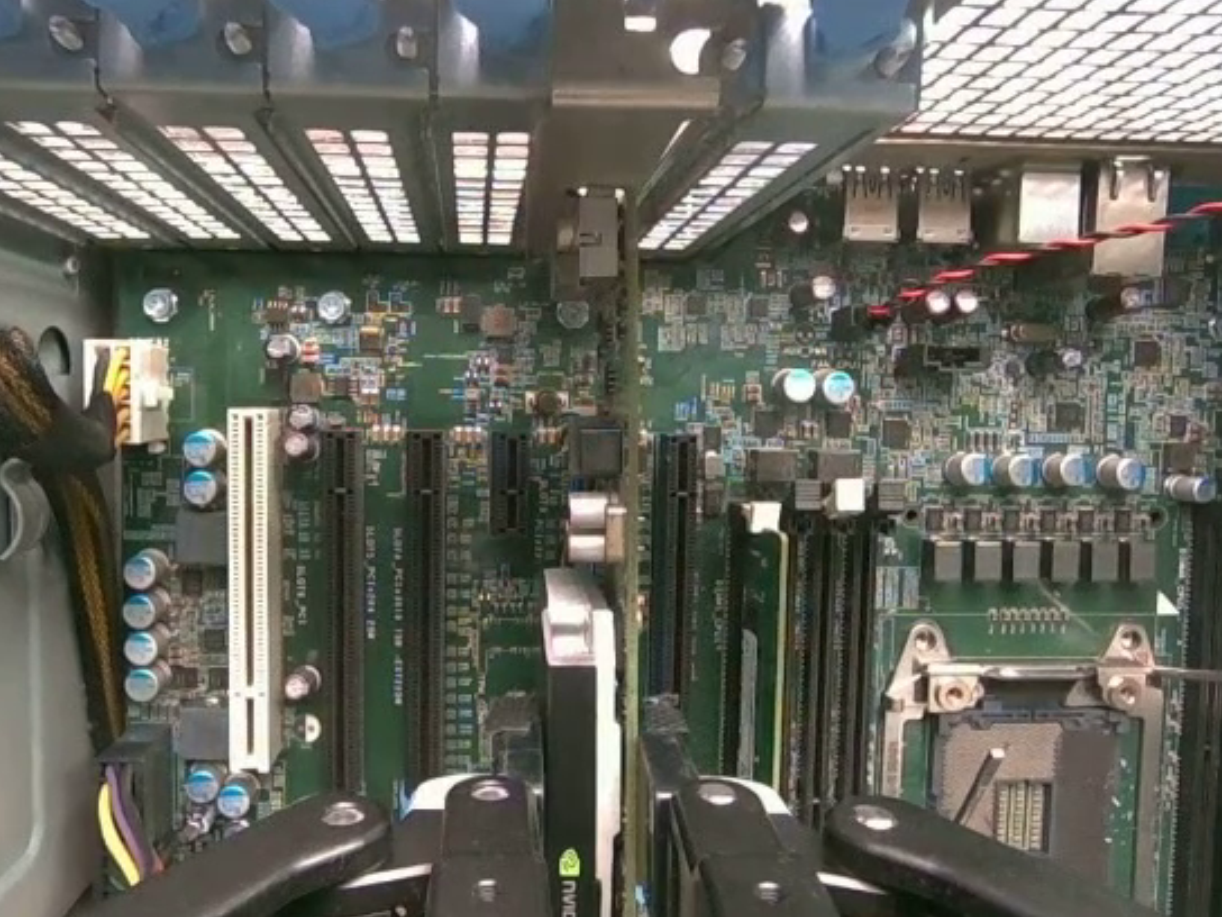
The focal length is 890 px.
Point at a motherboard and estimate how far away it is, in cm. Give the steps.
Pixel: (913, 495)
Endpoints: (121, 502), (1189, 558)
Span in pixels = √((1189 - 121)² + (558 - 502)²) = 1069 px
True span ≈ 27.4 cm
Depth = focal length × true span / span in pixels = 890 × 27.4 / 1069 = 22.8 cm
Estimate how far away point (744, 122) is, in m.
0.117
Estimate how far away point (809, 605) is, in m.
0.224
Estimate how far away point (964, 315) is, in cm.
21.8
